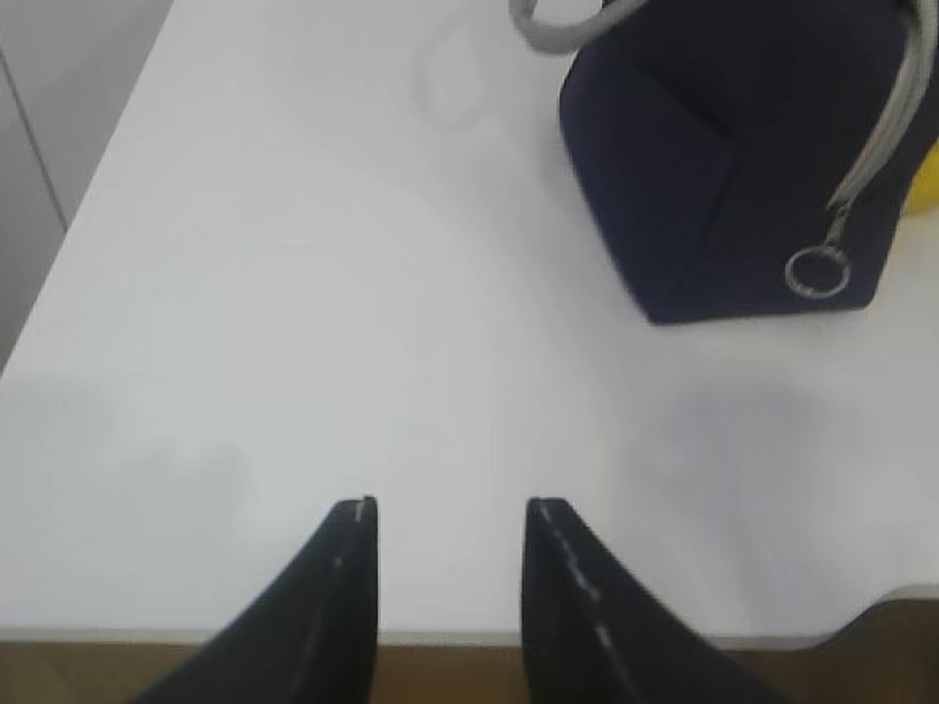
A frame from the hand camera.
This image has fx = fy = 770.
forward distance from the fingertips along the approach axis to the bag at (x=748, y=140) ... 27.9 centimeters
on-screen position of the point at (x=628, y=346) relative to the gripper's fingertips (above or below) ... above
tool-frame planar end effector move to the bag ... right by 14.3 centimeters, up by 3.4 centimeters
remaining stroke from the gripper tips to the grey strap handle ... 35.3 centimeters
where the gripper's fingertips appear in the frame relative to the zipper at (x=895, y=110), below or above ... below
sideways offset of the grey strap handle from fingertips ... right by 5.5 centimeters
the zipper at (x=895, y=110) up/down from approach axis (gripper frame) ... up by 4.8 centimeters
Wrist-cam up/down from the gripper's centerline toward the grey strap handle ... up
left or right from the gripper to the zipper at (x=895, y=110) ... right
